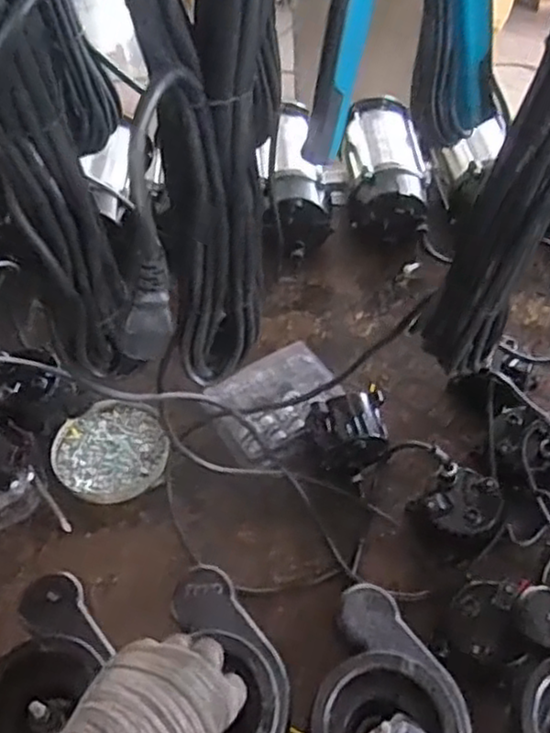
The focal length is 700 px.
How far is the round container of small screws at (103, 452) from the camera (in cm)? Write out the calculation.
Endpoints: (50, 452), (169, 452)
True size: about 15.2 cm
Apparent size = 169 - 50 = 119 px
Distance = focal length * true size / apparent size = 700 * 15.2 / 119 = 89.4 cm
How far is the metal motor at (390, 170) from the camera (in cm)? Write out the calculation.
Endpoints: (376, 97), (393, 243)
True size: about 24.0 cm
Apparent size = sqrt((393 - 376)^2 + (243 - 97)^2) = 147 px
Distance = focal length * true size / apparent size = 700 * 24.0 / 147 = 114.3 cm
